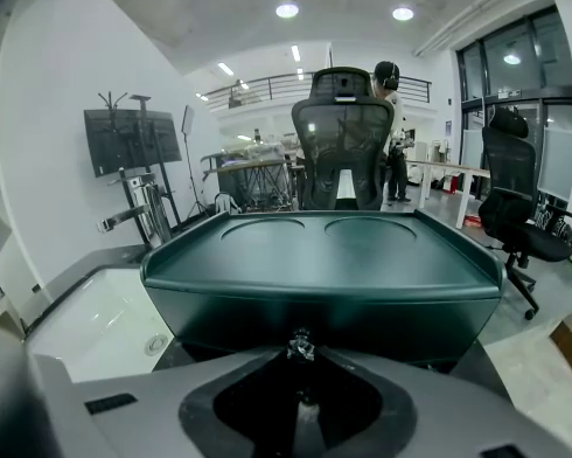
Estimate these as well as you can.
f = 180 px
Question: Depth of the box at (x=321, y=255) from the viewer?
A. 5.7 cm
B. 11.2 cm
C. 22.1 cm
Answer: B. 11.2 cm

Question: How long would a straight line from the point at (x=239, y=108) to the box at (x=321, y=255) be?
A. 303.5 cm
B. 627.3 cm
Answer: B. 627.3 cm

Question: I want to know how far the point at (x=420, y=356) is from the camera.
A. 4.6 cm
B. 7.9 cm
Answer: B. 7.9 cm

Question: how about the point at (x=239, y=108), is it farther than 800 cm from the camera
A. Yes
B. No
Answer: B. No

